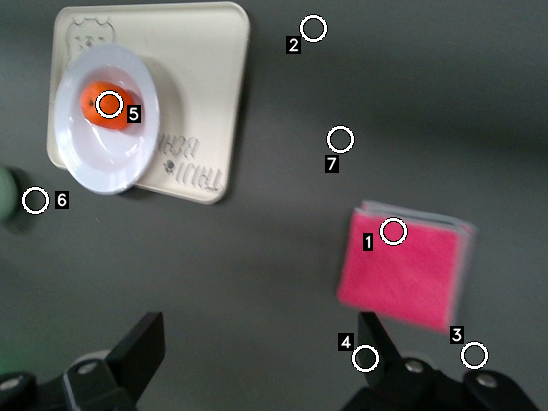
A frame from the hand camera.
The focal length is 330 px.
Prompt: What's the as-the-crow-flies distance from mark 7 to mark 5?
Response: About 33.2 centimetres

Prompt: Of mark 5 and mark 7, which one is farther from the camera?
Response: Mark 5

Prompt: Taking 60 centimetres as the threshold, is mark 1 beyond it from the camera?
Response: No

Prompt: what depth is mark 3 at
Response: About 34.9 centimetres

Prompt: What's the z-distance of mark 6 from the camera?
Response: About 62.8 centimetres

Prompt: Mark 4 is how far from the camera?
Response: About 13.6 centimetres

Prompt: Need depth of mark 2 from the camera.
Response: About 39.6 centimetres

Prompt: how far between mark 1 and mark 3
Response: About 15.7 centimetres

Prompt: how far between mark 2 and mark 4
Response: About 38.0 centimetres

